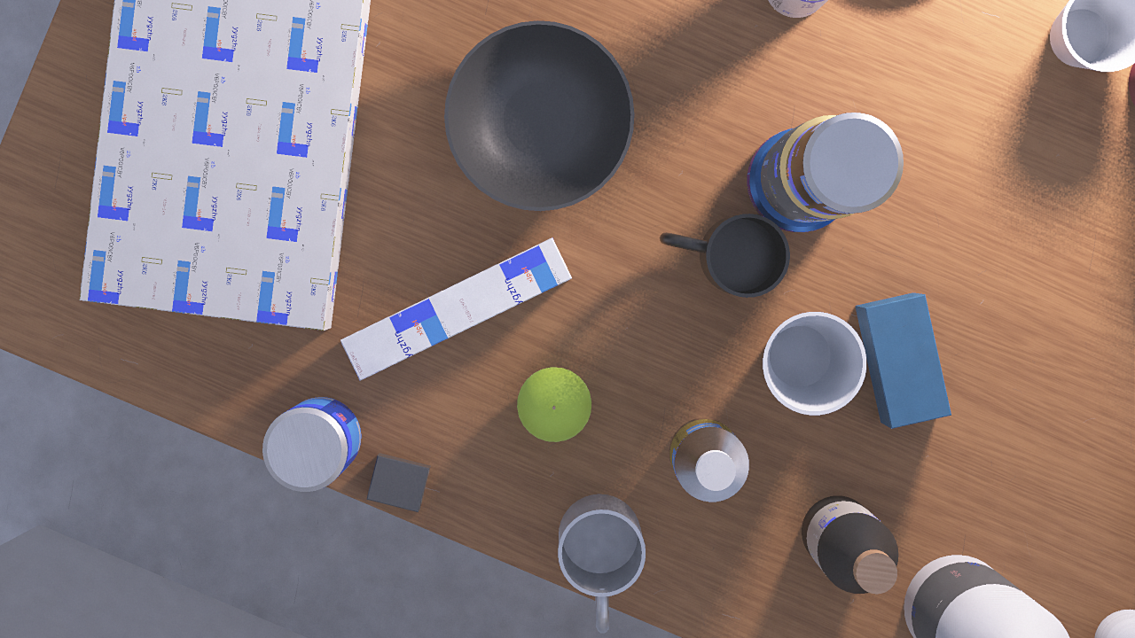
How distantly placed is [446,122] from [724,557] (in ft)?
1.407

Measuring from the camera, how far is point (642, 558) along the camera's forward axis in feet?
5.609

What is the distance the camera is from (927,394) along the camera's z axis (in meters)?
1.749

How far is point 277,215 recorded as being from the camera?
1.751m

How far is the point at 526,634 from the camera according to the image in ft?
9.059

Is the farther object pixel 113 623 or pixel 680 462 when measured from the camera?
pixel 113 623

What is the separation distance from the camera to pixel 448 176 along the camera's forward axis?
1805 millimetres

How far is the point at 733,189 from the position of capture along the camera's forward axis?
1.805m

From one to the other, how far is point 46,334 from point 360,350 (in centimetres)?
26.9

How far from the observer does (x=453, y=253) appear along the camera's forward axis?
5.929 feet

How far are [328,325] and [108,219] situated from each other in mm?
196

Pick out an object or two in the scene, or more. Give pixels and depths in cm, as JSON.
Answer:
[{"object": "bottle", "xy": [708, 460], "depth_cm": 166.3}, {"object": "mug", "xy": [600, 549], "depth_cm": 181.2}]

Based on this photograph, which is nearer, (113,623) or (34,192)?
(34,192)

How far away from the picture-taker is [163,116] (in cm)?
174.8

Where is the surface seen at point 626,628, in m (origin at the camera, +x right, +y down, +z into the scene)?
(0.075, 0.392, 2.761)

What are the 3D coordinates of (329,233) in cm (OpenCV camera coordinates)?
(-19.1, -6.9, 175.2)

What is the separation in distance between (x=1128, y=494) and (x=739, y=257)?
38.0cm

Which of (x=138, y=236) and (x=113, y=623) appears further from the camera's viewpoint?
(x=113, y=623)
